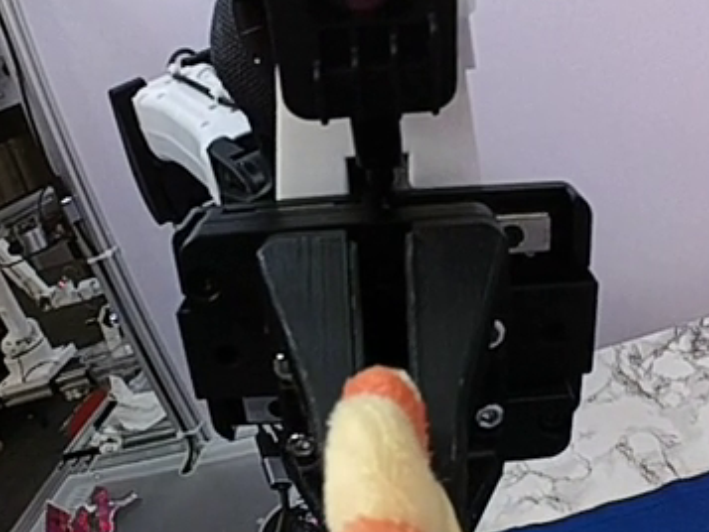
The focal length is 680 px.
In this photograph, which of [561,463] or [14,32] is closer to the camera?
[561,463]

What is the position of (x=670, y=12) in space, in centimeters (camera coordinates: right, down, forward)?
(33.7, -27.5, 64.1)

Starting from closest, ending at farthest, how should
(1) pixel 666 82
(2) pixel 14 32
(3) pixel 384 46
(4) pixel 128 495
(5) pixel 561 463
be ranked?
1. (3) pixel 384 46
2. (5) pixel 561 463
3. (1) pixel 666 82
4. (2) pixel 14 32
5. (4) pixel 128 495

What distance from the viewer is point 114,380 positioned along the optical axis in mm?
1084

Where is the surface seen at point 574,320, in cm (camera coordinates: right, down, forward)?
(5.2, 1.3, 15.5)

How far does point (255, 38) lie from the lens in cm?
20.2

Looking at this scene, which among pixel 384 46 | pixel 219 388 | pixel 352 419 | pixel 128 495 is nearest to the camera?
pixel 352 419

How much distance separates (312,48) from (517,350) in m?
0.085

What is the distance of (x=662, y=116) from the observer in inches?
26.94

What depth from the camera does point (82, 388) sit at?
132.5 cm

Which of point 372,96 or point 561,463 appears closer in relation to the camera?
point 372,96

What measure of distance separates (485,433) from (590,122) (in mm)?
629

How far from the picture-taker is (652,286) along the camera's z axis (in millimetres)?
759

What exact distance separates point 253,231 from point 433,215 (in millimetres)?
39

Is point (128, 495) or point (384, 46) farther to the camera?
point (128, 495)

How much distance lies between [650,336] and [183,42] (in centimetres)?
62.7

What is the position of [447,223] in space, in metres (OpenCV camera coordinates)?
(0.019, -0.009, 0.138)

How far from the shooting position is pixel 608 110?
690 millimetres

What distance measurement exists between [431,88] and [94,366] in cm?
126.0

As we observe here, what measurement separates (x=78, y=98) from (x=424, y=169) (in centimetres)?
70.3

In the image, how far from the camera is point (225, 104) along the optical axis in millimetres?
372

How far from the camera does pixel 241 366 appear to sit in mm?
159

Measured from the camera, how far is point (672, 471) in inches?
20.52
